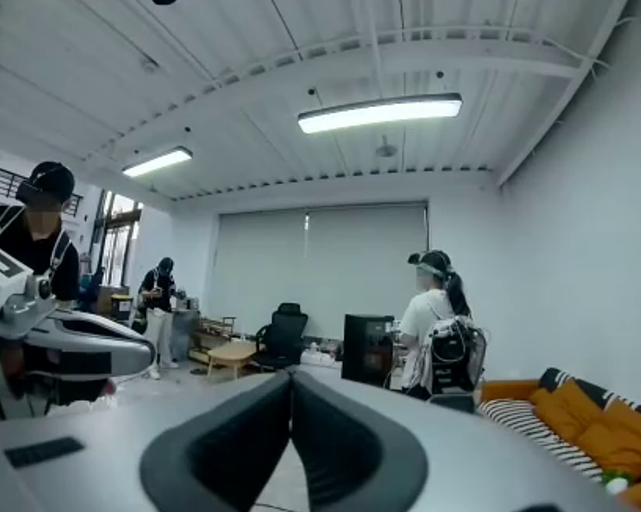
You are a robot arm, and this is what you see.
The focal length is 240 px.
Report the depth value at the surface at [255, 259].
about 398 centimetres
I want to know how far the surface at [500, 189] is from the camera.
about 292 centimetres
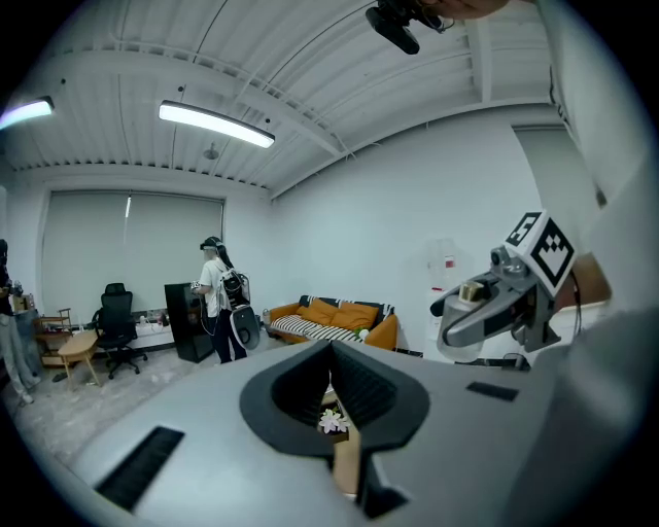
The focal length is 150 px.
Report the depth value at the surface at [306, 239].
about 279 centimetres
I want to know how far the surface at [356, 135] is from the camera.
about 178 centimetres
